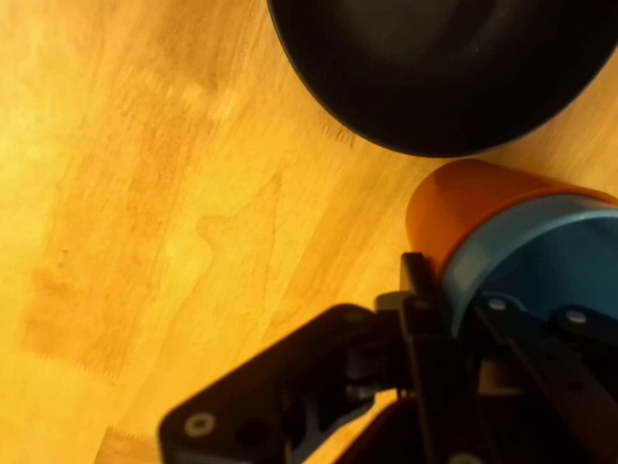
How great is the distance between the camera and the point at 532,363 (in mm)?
92

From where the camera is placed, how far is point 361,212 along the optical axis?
0.307m

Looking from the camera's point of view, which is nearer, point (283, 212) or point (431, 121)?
point (431, 121)

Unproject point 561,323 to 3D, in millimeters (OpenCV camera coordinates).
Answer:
(63, 23, 113)

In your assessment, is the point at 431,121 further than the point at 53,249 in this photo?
No

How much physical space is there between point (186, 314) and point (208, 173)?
102 mm

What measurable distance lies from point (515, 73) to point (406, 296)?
18.5cm

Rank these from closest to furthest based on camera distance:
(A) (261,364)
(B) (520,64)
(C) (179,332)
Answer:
1. (A) (261,364)
2. (B) (520,64)
3. (C) (179,332)

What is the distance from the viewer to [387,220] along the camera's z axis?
310mm

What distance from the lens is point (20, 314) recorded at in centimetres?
32.3

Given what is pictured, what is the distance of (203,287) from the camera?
0.322 m

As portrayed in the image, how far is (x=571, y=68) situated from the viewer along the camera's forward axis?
0.744ft

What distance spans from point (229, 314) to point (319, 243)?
8.0 centimetres

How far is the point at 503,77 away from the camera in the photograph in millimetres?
259

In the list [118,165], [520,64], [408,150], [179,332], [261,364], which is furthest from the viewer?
[179,332]

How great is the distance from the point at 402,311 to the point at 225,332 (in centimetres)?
23.4

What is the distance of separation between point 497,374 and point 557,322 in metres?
0.023

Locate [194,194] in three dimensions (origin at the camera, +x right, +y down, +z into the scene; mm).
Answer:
(-70, -23, 296)

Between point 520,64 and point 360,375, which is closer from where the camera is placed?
point 360,375

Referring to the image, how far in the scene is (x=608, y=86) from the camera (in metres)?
0.282

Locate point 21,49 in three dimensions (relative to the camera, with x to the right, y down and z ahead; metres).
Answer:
(-0.150, -0.096, 0.261)

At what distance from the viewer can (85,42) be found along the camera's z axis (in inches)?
10.27

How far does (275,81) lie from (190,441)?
22.6 centimetres
